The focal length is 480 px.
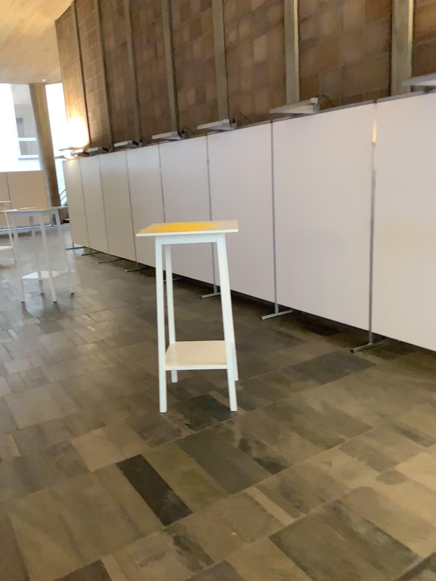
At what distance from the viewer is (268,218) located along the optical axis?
4863 mm

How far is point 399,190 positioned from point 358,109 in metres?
0.75

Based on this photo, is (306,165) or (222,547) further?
(306,165)

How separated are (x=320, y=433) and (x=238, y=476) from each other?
0.61 m

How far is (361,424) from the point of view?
284 centimetres

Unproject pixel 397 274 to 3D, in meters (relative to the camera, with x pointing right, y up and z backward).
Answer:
(1.38, 0.11, -3.71)

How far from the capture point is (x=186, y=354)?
315 cm

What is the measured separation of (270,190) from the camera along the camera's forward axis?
4.77 m

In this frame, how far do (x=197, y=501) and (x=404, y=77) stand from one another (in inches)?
128

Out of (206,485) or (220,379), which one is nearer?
(206,485)

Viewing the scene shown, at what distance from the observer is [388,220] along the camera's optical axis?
3682 millimetres

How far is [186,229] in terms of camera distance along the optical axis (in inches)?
119

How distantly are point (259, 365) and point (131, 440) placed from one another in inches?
52.1

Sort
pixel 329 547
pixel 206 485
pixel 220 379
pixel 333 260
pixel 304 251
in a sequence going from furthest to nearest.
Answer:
pixel 304 251 → pixel 333 260 → pixel 220 379 → pixel 206 485 → pixel 329 547

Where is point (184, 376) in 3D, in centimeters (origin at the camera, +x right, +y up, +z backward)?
(-27, -67, -365)

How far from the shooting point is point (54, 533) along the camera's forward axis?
6.90ft

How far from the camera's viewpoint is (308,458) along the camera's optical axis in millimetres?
2533

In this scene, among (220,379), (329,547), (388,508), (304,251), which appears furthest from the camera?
(304,251)

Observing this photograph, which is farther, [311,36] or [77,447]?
[311,36]

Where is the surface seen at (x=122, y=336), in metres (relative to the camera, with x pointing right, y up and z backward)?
(-0.92, -0.45, -4.61)

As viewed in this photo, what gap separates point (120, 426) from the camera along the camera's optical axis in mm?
2963

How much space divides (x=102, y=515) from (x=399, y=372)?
230 cm

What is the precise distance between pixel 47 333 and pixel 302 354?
2.53 metres
